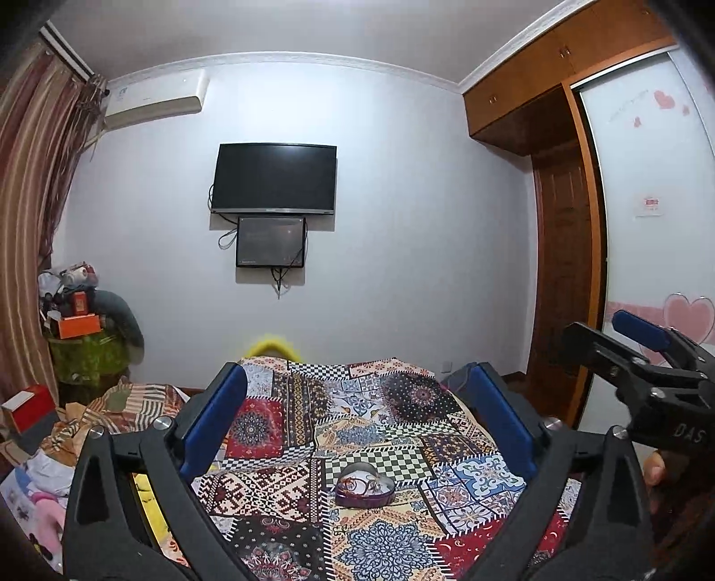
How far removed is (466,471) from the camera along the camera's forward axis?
1.372ft

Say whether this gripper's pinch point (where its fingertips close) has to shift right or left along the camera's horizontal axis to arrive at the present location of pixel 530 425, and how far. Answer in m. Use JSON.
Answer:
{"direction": "right", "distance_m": 0.059}

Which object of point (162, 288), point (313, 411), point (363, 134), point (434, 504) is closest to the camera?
point (434, 504)

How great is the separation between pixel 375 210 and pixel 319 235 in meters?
0.385

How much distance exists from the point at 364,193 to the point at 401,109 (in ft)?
2.447

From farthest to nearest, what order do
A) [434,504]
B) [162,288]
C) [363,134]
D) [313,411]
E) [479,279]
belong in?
[479,279]
[363,134]
[162,288]
[313,411]
[434,504]

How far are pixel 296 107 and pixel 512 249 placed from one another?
1916 mm

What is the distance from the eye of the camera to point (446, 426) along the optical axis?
2.441 feet

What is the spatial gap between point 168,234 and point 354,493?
165.6cm

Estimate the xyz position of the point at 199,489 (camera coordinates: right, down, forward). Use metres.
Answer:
(-0.283, 0.357, 0.325)

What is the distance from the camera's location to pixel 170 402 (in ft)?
2.742

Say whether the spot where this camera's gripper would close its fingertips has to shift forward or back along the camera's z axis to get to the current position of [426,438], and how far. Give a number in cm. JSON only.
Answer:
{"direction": "forward", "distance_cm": 42.4}

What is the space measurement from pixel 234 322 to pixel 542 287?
2274 mm

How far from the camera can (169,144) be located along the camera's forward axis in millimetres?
1288

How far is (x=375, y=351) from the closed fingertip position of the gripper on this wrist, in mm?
1648

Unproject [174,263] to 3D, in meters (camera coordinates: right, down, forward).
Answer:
(-1.103, -0.145, 1.378)

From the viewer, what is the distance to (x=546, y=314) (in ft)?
5.927

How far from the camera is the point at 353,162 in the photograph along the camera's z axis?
1.601 meters

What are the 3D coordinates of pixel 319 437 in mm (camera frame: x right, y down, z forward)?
(-104, 398, 651)

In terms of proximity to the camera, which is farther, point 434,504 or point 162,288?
point 162,288

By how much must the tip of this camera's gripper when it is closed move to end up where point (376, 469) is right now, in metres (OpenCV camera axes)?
(0.036, 0.317, 0.316)

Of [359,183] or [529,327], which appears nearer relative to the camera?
[359,183]

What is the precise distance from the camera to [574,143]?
1.360m

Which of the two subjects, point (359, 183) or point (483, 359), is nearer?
point (359, 183)

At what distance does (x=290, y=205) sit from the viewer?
1.465 m

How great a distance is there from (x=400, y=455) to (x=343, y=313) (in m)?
1.203

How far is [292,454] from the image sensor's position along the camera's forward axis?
588 millimetres
